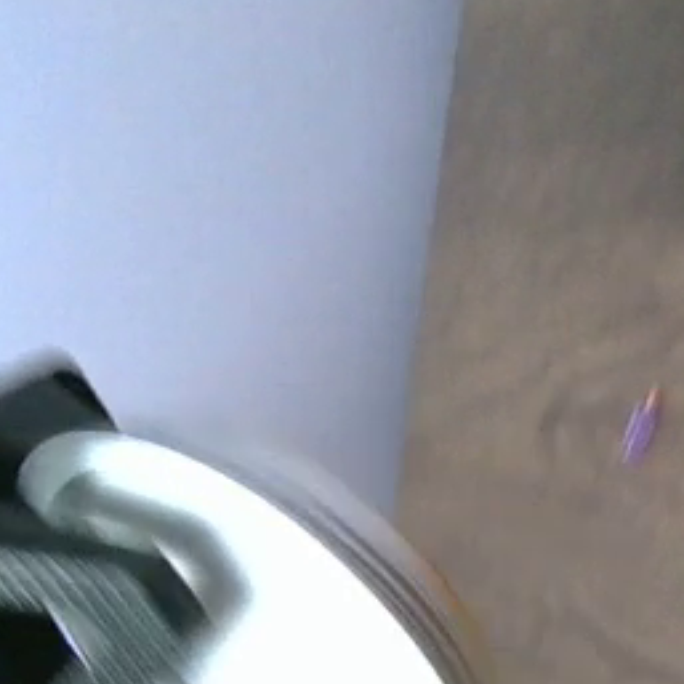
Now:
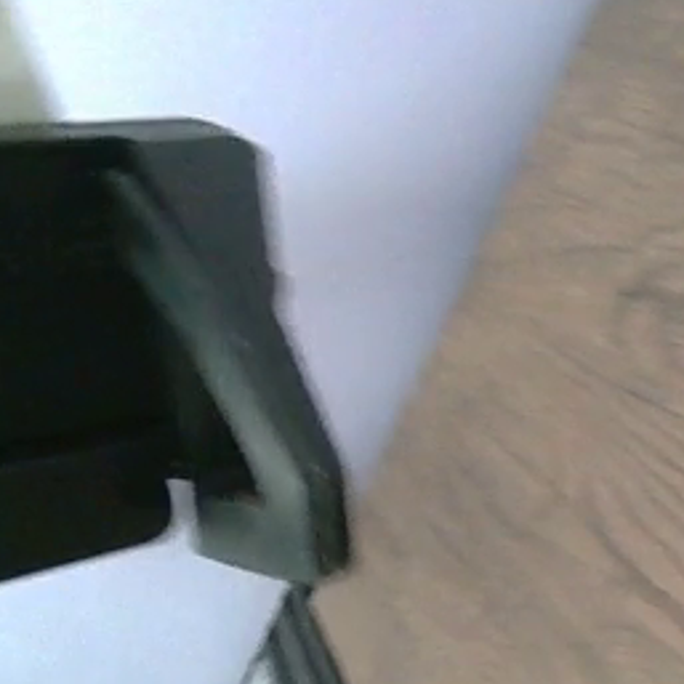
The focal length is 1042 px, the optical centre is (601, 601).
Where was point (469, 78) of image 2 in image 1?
[352, 283]
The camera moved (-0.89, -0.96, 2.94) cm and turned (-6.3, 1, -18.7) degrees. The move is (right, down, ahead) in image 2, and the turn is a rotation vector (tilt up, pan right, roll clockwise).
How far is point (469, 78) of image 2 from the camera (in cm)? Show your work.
Match in image 1: (352, 283)
Lens distortion: small
Without the rotation = (352, 283) rotated by (6.3, -1, 18.7) degrees = (461, 83)
Disparity in x = 461 - 469 = -8 px, too small to triangulate
Depth by eye ~ 68.9 cm
